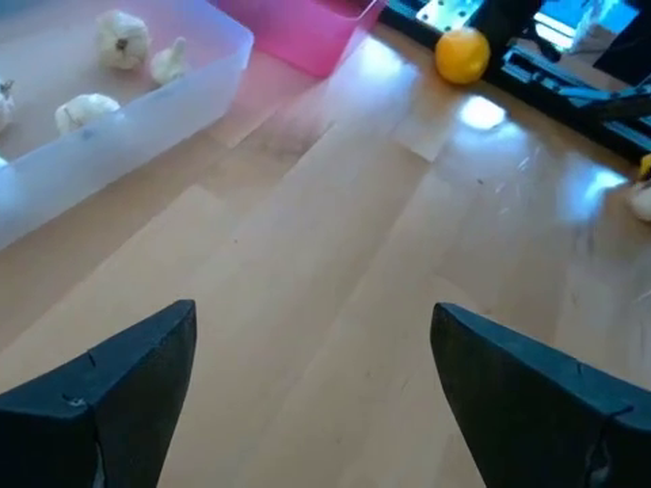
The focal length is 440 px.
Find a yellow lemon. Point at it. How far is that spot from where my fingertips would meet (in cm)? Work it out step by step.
Where the fingertips would meet: pixel (303, 325), depth ≈ 11.0 cm
Yellow lemon: pixel (463, 52), depth ≈ 46.2 cm
Forward = object depth - fingertip depth = 46.2 - 11.0 = 35.2 cm
Right of the fingertips ≈ 20.2 cm
Down from the fingertips ≈ -22.7 cm
Straight-line distance = sqrt(forward^2 + right^2 + down^2) = sqrt(35.2^2 + 20.2^2 + (-22.7)^2) = 46.5 cm
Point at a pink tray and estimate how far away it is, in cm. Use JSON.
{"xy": [308, 31], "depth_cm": 40.2}
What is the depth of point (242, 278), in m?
0.29
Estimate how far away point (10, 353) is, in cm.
23.6
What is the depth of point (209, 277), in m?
0.29
